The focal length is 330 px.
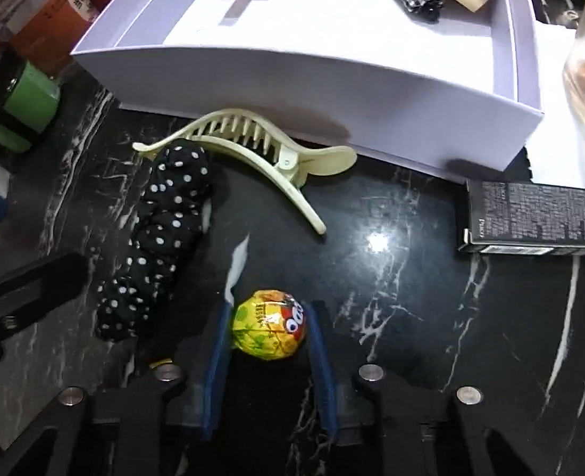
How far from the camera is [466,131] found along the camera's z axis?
0.096 metres

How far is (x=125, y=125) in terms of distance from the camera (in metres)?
0.179

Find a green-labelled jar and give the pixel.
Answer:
(16, 104)

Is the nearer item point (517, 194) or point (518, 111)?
point (518, 111)

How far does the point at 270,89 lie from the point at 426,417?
0.395ft

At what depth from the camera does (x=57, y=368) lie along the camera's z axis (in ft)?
0.488

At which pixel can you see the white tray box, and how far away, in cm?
(329, 93), 10.8 cm

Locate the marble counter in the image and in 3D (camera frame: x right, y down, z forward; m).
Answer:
(437, 311), at (0.058, 0.029, 0.120)

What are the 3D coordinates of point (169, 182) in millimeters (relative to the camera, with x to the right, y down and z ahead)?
(-52, -24, 132)

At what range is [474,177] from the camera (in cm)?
12.0

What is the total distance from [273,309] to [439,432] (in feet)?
0.219

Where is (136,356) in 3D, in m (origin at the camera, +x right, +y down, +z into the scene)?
(-0.075, 0.059, 0.141)

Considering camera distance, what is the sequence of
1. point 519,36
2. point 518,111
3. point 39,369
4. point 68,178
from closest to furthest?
point 518,111
point 519,36
point 39,369
point 68,178

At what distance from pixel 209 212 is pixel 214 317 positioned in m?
0.060

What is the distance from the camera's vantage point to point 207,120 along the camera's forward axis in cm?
13.8

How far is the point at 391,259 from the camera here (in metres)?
0.128

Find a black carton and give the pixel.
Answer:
(558, 217)

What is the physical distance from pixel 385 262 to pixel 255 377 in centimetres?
7.1

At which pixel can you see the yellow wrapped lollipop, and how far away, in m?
(270, 324), 0.107 m

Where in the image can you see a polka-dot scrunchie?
(155,233)

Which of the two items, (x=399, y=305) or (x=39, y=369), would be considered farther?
(x=39, y=369)

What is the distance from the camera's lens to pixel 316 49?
0.516 ft

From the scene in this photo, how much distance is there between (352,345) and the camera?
9.5cm
